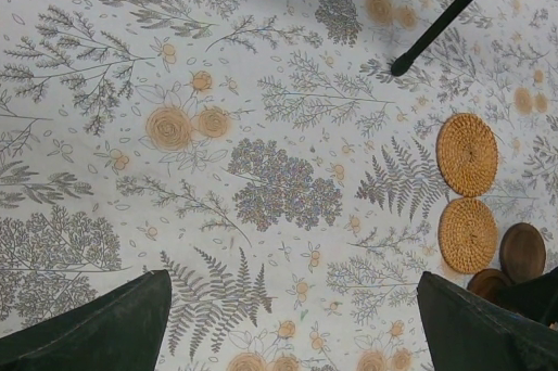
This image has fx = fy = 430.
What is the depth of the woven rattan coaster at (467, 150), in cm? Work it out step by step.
Physical size ~ 10.6 cm
Edges: (467, 114), (467, 196)
Size in the image = 196 - 114 = 82 px
Distance = focal length * physical size / size in the image = 430 * 10.6 / 82 = 55.6 cm
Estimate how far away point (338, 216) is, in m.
0.456
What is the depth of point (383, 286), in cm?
48.1
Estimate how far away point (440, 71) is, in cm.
52.9
